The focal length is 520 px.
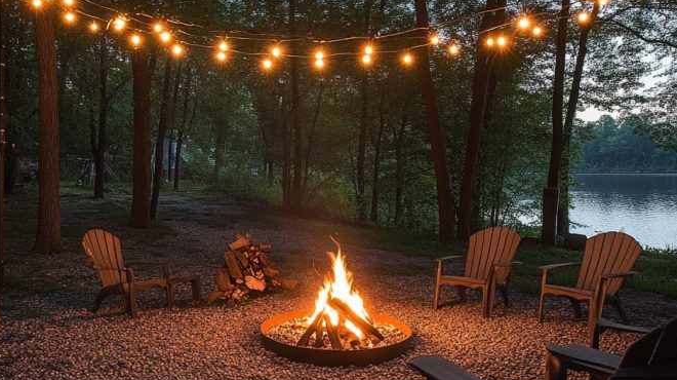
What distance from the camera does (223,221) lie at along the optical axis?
1324cm

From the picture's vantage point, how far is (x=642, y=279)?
7344 millimetres

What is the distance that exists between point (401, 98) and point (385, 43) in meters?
1.73

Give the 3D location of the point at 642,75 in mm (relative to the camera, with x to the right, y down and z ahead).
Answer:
(7296, -2767, 13335)

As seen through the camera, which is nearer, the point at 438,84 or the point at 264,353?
the point at 264,353

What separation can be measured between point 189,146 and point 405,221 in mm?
21714

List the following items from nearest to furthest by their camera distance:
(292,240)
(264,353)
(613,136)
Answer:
(264,353) < (292,240) < (613,136)

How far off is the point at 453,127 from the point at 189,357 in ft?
35.7

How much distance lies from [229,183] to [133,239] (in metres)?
14.0

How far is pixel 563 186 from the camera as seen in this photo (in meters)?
15.1

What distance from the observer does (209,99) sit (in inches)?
956

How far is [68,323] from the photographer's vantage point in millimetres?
4415

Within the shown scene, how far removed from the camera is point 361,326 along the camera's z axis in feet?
13.2

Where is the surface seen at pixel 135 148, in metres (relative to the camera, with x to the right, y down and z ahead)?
(-4.15, -0.85, 10.27)

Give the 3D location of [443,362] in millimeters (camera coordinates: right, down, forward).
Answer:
(472, 785, 2426)

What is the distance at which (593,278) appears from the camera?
5.12 metres

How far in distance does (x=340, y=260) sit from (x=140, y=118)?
7.24 m

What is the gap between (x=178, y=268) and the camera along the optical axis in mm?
7149

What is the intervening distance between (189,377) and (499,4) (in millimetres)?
9809

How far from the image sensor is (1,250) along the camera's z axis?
17.5ft

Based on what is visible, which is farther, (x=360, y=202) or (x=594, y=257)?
(x=360, y=202)

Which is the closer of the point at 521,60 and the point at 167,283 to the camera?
the point at 167,283

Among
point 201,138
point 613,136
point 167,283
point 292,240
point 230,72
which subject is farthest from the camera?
point 613,136
